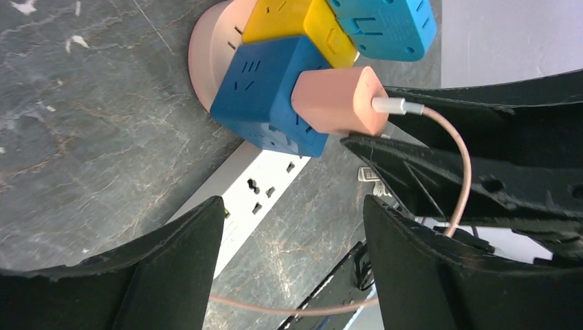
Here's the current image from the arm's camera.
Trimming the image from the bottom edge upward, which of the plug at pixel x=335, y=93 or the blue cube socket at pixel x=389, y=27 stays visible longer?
the blue cube socket
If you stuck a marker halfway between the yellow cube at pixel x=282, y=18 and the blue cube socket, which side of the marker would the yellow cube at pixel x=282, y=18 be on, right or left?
left
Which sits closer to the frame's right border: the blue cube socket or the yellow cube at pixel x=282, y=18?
the blue cube socket
